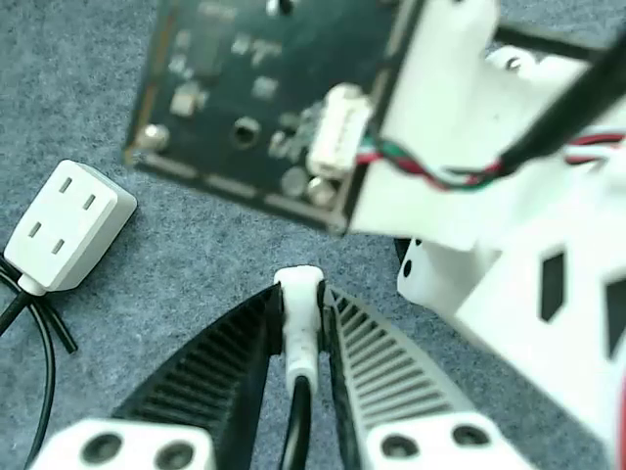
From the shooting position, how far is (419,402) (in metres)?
0.084

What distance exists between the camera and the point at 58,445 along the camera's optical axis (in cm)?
7.0

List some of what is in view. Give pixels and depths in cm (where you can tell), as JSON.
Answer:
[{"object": "dark circuit board", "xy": [245, 109]}, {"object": "grey carpet", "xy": [196, 254], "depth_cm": 19.4}, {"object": "plug", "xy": [298, 329], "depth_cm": 12.2}, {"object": "spare socket", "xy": [64, 226], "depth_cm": 17.8}]

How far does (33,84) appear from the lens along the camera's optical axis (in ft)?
0.657

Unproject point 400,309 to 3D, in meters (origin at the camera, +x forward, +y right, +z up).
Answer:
(0.189, 0.038, -0.032)

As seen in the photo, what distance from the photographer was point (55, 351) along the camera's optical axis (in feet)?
0.649

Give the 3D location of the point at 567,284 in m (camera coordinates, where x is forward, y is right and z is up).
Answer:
(0.072, 0.041, -0.008)

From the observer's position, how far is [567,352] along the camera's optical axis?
6.8 cm

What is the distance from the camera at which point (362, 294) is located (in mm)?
190

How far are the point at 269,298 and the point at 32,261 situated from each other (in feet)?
0.371

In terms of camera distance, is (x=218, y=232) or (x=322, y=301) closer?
(x=322, y=301)

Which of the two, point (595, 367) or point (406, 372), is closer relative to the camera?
point (595, 367)

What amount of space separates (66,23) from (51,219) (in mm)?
93

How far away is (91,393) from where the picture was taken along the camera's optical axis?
19.6 centimetres

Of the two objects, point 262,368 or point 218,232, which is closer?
point 262,368

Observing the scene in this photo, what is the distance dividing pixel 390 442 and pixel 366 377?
20mm

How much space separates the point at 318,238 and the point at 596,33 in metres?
0.145

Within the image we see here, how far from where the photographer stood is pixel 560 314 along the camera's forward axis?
71 millimetres
